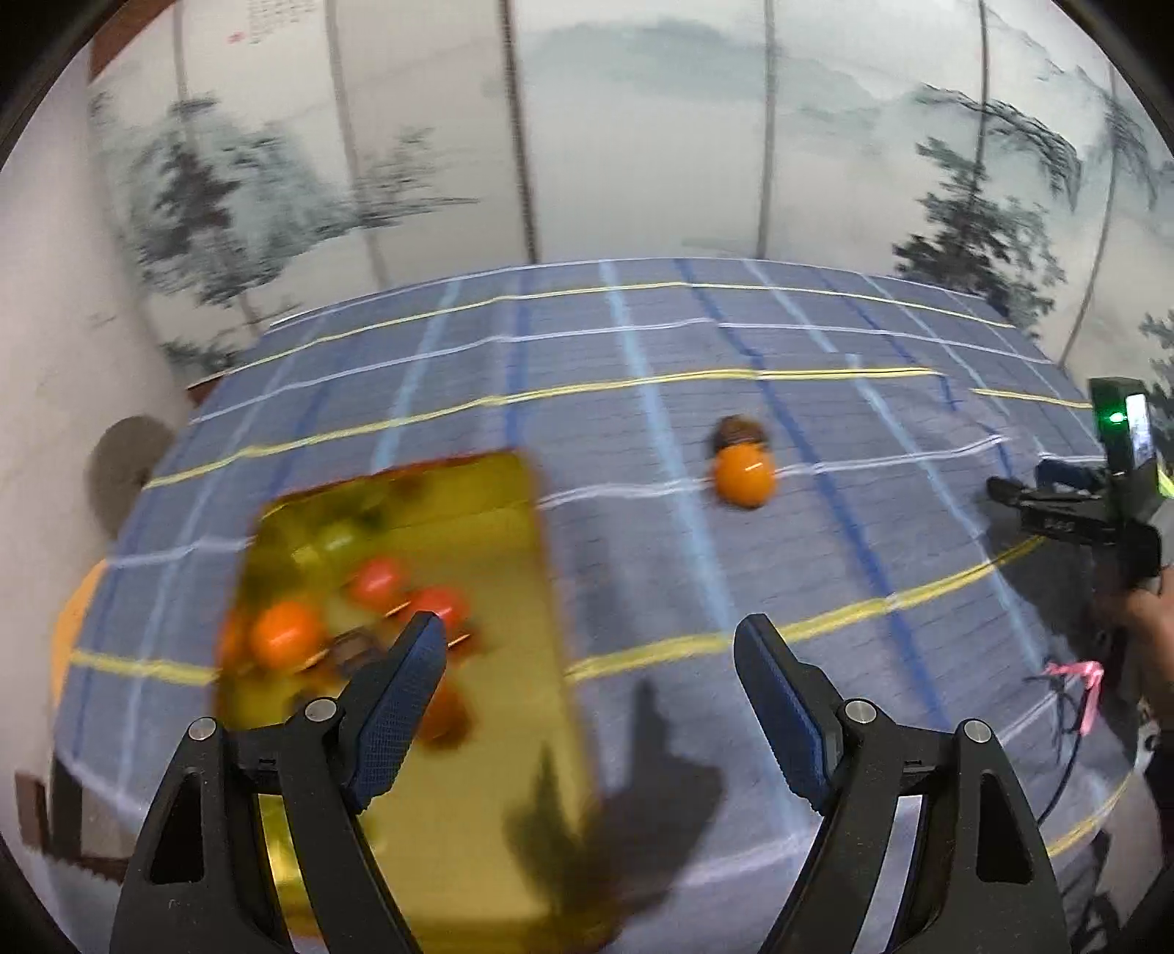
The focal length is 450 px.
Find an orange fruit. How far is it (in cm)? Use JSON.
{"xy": [743, 468], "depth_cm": 25.2}
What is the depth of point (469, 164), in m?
0.729
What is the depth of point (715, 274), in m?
0.526
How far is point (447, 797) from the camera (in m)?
0.164
